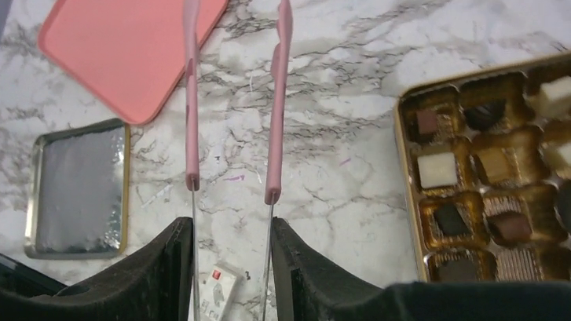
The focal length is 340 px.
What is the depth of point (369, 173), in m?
0.330
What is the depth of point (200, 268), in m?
0.386
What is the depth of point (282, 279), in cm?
10.0
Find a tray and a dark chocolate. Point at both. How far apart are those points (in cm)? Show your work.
Tray: pixel (77, 202), depth ≈ 47.4 cm
Dark chocolate: pixel (484, 115), depth ≈ 25.8 cm
Difference across the image ≈ 42.5 cm
Depth difference = 47.4 - 25.8 = 21.6 cm
Distance = √(difference across the image² + depth difference²) = √(42.5² + 21.6²) = 47.7 cm
